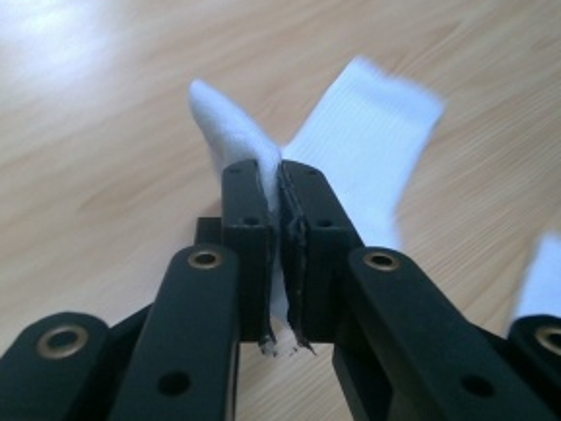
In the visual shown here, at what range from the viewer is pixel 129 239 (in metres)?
0.20

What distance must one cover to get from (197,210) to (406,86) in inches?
7.01

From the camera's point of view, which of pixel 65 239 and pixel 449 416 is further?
pixel 65 239

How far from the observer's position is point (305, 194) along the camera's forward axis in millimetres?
97

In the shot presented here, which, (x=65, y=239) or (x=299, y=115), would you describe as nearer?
(x=65, y=239)

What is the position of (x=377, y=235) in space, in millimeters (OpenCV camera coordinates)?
(52, 14, 236)

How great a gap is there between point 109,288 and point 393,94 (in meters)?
0.22

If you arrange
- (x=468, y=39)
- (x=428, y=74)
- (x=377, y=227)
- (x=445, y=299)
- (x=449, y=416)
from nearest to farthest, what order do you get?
(x=449, y=416)
(x=445, y=299)
(x=377, y=227)
(x=428, y=74)
(x=468, y=39)

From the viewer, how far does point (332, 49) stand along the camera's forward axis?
0.31m

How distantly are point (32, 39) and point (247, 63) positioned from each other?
0.462 feet

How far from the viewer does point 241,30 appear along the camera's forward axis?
300 millimetres

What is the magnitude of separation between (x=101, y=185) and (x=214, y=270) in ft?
0.55

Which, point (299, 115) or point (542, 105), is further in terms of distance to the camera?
point (542, 105)

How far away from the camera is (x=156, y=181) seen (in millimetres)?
225

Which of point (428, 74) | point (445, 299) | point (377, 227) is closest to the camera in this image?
point (445, 299)

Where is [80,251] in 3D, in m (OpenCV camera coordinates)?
(-0.098, 0.020, 0.197)

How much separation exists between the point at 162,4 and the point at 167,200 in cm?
16.6

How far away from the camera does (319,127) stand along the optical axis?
0.27 meters

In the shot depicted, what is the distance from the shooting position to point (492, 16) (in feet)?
1.22

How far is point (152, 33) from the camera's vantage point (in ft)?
0.92

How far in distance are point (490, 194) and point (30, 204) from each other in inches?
10.33

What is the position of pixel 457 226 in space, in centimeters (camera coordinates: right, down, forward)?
(10.0, 0.9, 25.1)

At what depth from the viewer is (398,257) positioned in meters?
0.08
